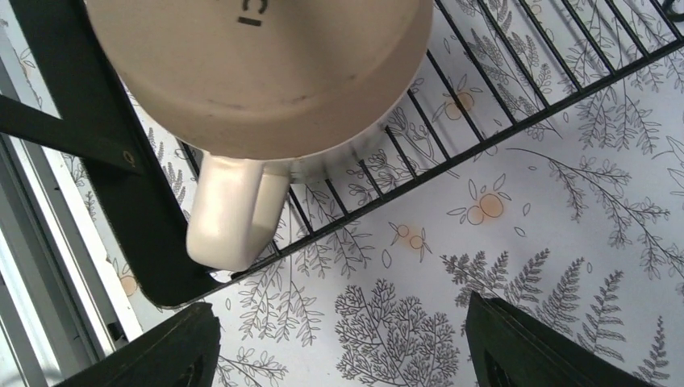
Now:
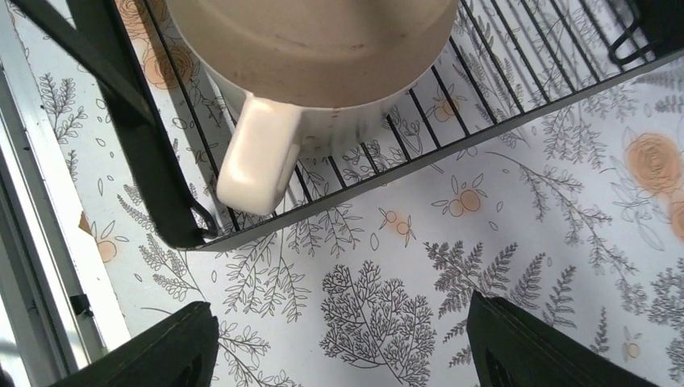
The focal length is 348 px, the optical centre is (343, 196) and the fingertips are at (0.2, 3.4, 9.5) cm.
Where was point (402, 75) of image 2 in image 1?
[365, 113]
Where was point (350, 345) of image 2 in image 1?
[368, 367]
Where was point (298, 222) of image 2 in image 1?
[305, 246]
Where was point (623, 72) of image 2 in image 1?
[679, 38]
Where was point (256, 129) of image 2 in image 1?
[217, 184]
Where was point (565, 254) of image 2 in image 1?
[610, 257]
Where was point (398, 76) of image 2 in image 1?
[360, 115]
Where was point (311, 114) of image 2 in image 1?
[274, 164]
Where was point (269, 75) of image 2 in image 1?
[214, 137]
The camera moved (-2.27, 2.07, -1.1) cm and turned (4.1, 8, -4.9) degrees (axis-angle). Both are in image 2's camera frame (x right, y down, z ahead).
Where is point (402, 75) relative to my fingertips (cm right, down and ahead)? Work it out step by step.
In image 1: (365, 113)
Lens distortion: small
Corrected for the turn = (365, 113) rotated by (-4.1, -8, 4.9) degrees = (322, 139)
Parallax in x = 322 − 402 = -80 px
Pixels from centre = 322 − 343 = -21 px
Depth = (focal length × move right − pixels from centre × move ahead) / parallax = (348 × (-2.27) − (-21) × (-1.1)) / (-80) = (-789.96 − 23.1) / (-80) = -813.06 / (-80) = 10.2 cm
Right of the camera = (x − centre x) × depth / focal length = (402 − 343) × 10.2 / 348 = 1.7 cm
Down from the camera = (y − centre y) × depth / focal length = (75 − 196) × 10.2 / 348 = -3.5 cm
Offset = (right, down, depth) − fingertips = (1.7, -3.5, 10.2) − (0.2, 3.4, 9.5) = (1.5, -6.9, 0.7) cm
Would closing now pinch that exact spot? no
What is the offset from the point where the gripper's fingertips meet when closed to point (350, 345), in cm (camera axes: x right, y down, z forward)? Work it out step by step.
In image 1: (368, 367)
Lens distortion: small
Corrected for the turn = (368, 367) rotated by (-4.1, -8, 4.9) degrees = (303, 399)
Parallax in y = 399 − 345 = 54 px
Pixels from centre = 399 − 196 = 203 px
Depth = (focal length × move down − pixels from centre × move ahead) / parallax = (348 × 2.07 − 203 × (-1.1)) / 54 = (720.36 − (-223.3)) / 54 = 943.66 / 54 = 17.5 cm
Right of the camera = (x − centre x) × depth / focal length = (350 − 343) × 17.5 / 348 = 0.4 cm
Down from the camera = (y − centre y) × depth / focal length = (345 − 196) × 17.5 / 348 = 7.5 cm
Offset = (right, down, depth) − fingertips = (0.4, 7.5, 17.5) − (0.2, 3.4, 9.5) = (0.2, 4.1, 8.0) cm
Would closing now pinch that exact spot? no
